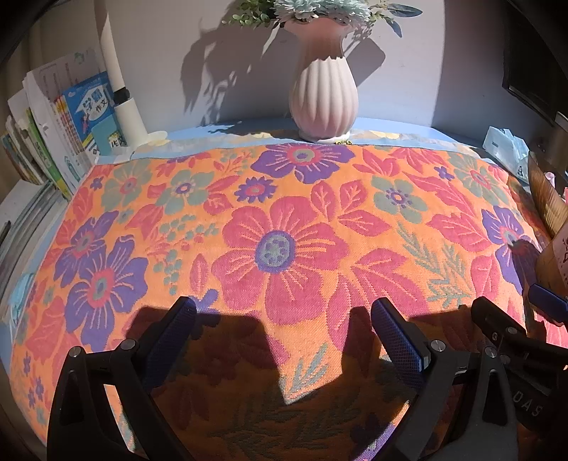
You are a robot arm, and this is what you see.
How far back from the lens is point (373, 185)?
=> 0.197 m
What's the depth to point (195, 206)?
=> 0.199 m
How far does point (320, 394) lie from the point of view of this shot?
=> 0.091 m
